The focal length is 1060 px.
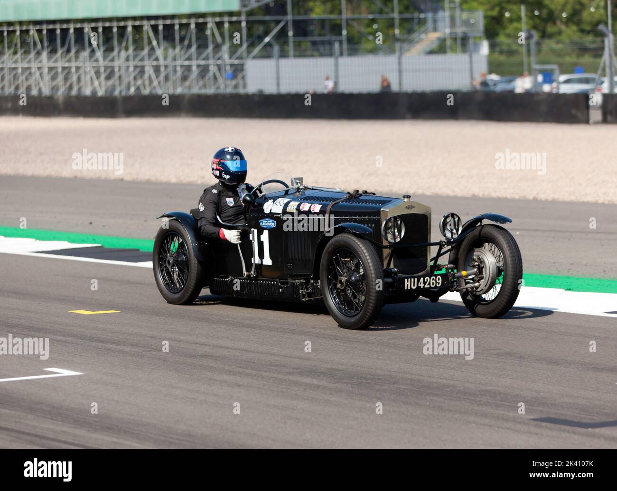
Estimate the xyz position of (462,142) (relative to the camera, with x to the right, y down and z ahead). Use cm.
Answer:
(394, -263, 2703)

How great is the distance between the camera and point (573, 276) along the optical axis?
11.5m

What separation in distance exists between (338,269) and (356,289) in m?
0.26

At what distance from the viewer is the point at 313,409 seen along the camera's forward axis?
6375 mm

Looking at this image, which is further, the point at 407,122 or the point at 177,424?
the point at 407,122

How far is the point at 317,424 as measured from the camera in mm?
6062

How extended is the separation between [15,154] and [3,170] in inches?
125

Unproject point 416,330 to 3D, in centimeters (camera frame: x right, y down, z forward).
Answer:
(88, 70, 873)

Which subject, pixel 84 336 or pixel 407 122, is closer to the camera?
pixel 84 336

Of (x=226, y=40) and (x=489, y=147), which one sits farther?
(x=226, y=40)

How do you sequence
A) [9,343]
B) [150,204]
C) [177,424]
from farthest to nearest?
[150,204] > [9,343] > [177,424]

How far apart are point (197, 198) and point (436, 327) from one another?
10.8 metres

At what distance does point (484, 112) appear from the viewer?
32.2 meters

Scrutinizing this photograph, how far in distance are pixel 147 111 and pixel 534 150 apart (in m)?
18.8

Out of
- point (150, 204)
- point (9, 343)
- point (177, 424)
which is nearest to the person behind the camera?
point (177, 424)

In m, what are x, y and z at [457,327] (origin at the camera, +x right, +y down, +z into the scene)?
(1.24, 0.68, 8.81)

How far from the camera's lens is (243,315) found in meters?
9.53

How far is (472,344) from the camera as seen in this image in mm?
8164

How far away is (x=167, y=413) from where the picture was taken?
632 cm

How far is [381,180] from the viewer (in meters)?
20.7

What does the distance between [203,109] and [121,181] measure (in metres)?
15.4

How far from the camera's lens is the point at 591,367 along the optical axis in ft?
24.2
